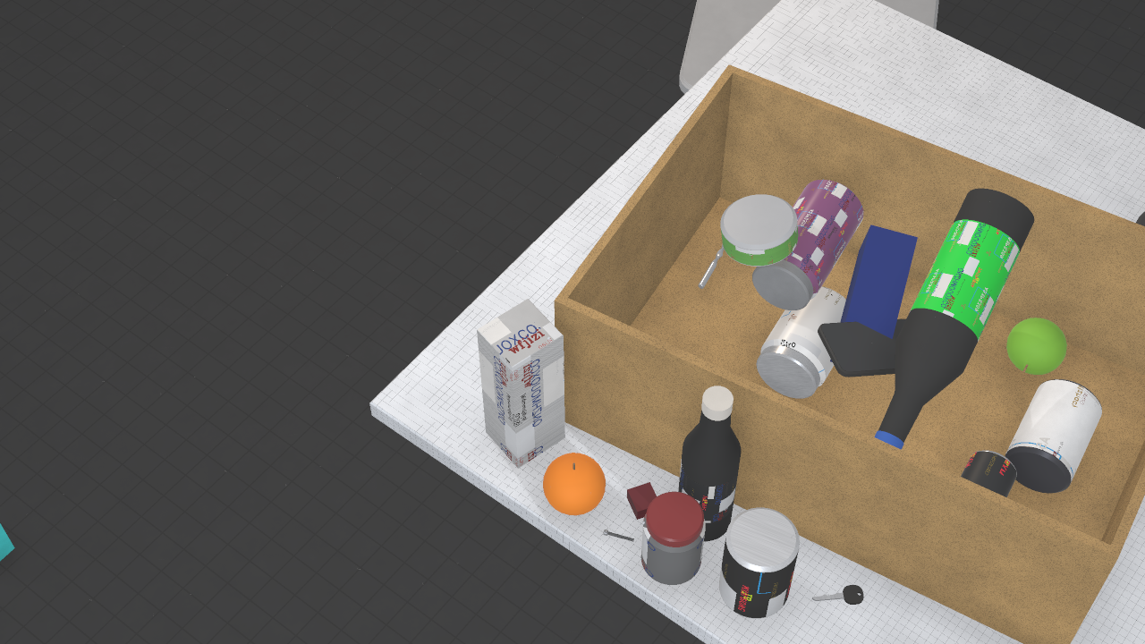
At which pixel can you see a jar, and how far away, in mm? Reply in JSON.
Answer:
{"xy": [815, 246], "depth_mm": 1780}

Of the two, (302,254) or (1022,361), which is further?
(302,254)

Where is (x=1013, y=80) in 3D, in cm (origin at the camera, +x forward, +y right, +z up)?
(213.6, 59.4, 32.4)

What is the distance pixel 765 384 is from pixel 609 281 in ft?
0.77

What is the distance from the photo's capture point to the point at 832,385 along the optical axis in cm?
183.5

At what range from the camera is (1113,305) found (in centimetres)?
178.7

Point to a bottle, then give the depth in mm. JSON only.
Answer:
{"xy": [712, 461], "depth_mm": 1598}

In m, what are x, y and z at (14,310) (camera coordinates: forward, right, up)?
(3.092, -1.087, 0.022)

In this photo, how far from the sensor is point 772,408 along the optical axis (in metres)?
1.57

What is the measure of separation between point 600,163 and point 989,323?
5.026 feet

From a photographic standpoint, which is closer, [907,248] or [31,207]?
[907,248]

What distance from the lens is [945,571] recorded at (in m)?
1.62

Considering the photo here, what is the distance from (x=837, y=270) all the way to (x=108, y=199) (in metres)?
1.85

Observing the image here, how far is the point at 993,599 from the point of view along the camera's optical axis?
5.292ft

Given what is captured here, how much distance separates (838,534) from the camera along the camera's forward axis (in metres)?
1.68

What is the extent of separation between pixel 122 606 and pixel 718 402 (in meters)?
1.53

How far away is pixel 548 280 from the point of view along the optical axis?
76.17 inches

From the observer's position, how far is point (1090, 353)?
186.1cm
